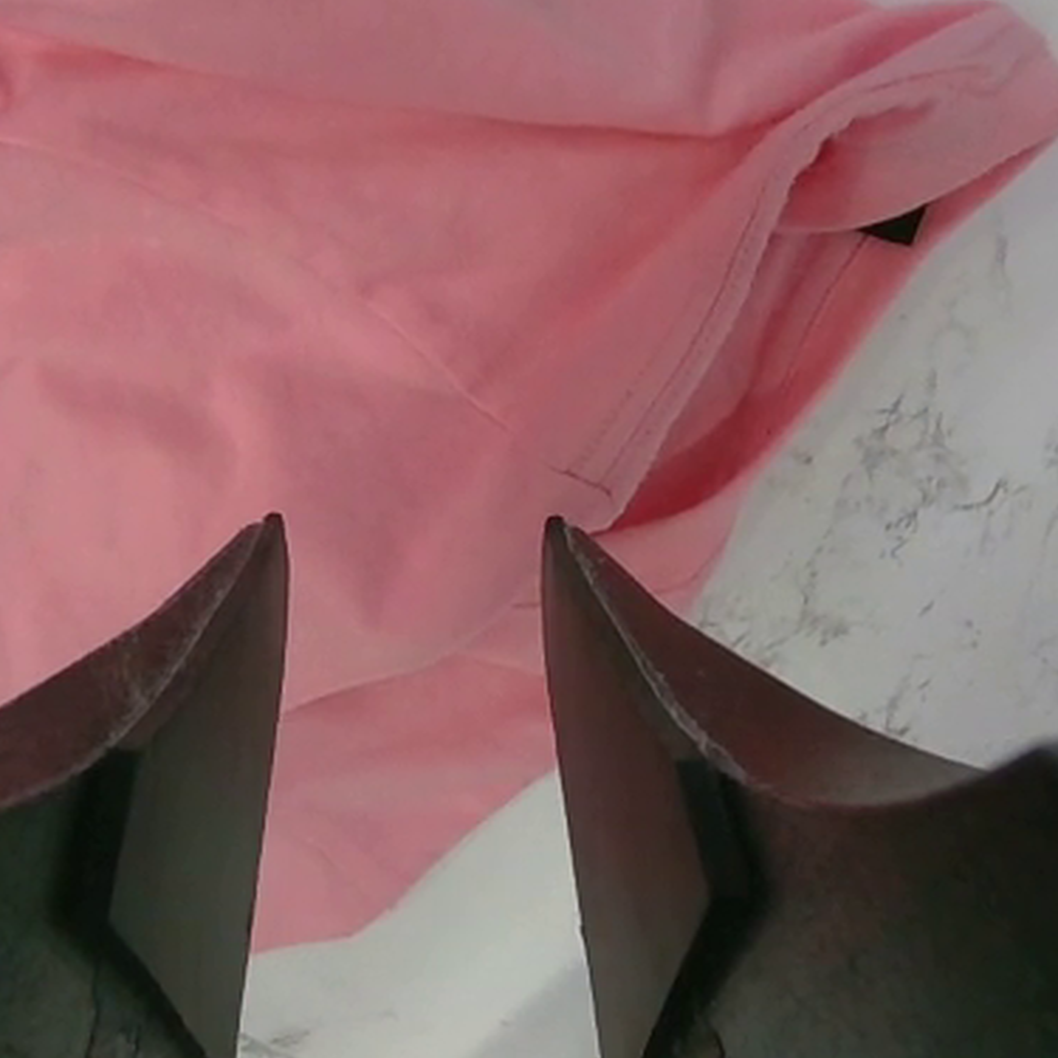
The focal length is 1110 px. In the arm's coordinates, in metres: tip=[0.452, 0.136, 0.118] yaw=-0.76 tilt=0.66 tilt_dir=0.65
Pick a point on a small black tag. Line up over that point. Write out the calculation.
Small black tag: at (898, 229)
Where the gripper would land: (359, 404)
Offset right in the image ≈ 0.116 m
Offset up in the image ≈ 0.038 m
Image right, in the arm's axes = (cos(yaw), sin(yaw)) = (cos(-0.76), sin(-0.76)) = (0.725, -0.689)
Image up, in the arm's axes = (-sin(yaw), cos(yaw)) = (0.689, 0.725)
Move = offset right × image right + offset up × image up = 0.116 × (0.725, -0.689) + 0.038 × (0.689, 0.725) = (0.110, -0.052) m
New position = tip + move = (0.452, 0.136) + (0.110, -0.052) = (0.562, 0.084) m
Length of the move = √(0.110² + (-0.052)²) = 0.122 m
Lined up before the move (within 0.02 m)? 0.122 ≥ 0.02, so no
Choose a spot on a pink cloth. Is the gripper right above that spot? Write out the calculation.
Pink cloth: at (57, 181)
Where the gripper would land: (359, 404)
Offset right in the image ≈ -0.062 m
Offset up in the image ≈ 0.049 m
Image right, in the arm's axes = (cos(yaw), sin(yaw)) = (cos(-0.76), sin(-0.76)) = (0.725, -0.689)
Image up, in the arm's axes = (-sin(yaw), cos(yaw)) = (0.689, 0.725)
Move = offset right × image right + offset up × image up = -0.062 × (0.725, -0.689) + 0.049 × (0.689, 0.725) = (-0.011, 0.078) m
New position = tip + move = (0.452, 0.136) + (-0.011, 0.078) = (0.441, 0.214) m
Length of the move = √((-0.011)² + 0.078²) = 0.079 m
Lined up (within 0.02 m)? 0.079 ≥ 0.02, so no
